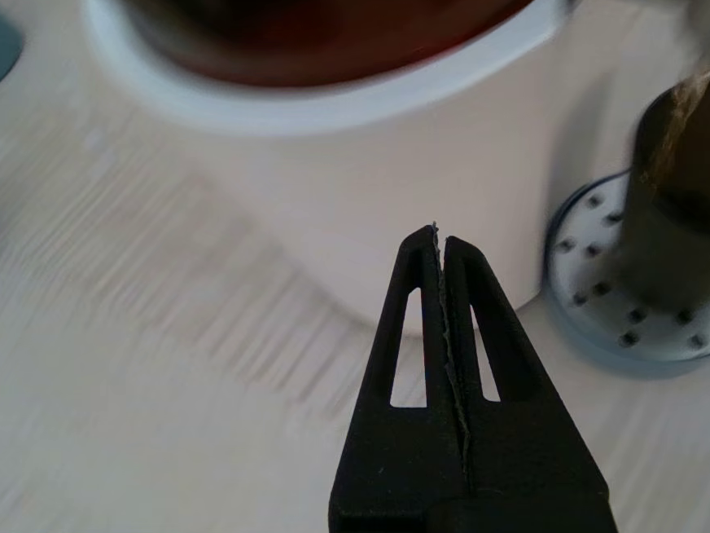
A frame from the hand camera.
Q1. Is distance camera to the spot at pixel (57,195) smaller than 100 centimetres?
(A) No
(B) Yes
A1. B

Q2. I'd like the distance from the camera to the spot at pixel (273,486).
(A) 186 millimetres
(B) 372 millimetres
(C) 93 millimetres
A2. B

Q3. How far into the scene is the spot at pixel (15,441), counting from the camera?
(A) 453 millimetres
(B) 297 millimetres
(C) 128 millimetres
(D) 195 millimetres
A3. A

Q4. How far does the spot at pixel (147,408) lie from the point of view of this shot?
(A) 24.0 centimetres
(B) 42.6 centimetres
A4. B

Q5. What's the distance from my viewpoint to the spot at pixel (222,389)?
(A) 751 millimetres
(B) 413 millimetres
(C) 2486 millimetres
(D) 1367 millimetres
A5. B

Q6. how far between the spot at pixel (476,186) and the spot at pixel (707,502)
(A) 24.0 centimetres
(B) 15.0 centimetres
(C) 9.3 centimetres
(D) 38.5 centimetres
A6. A

